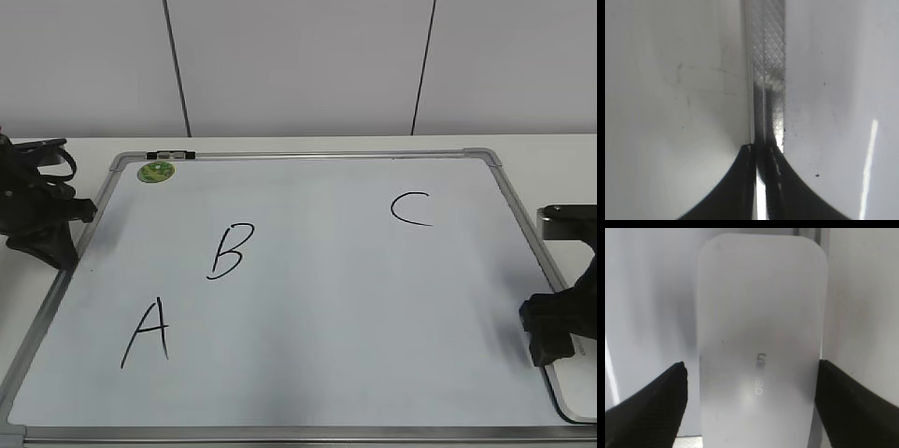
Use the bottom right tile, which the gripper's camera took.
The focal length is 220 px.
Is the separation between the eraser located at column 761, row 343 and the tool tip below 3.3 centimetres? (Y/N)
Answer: Y
